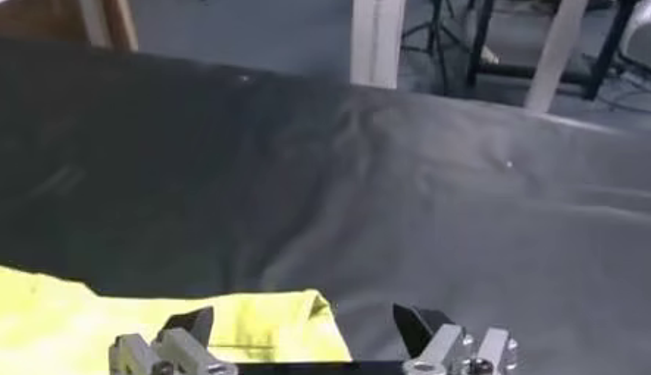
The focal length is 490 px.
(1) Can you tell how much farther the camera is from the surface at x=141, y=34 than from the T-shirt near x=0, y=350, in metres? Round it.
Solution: 2.47
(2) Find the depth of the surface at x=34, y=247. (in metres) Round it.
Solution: 0.33
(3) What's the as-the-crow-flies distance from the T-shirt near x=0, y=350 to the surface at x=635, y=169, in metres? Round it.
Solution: 0.48
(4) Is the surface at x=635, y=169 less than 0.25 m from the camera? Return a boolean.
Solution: false
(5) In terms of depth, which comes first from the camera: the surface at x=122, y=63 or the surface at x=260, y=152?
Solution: surface at x=260, y=152
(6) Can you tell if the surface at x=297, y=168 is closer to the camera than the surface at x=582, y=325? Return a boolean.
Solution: false
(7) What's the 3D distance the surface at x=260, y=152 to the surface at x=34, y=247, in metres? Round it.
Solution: 0.20
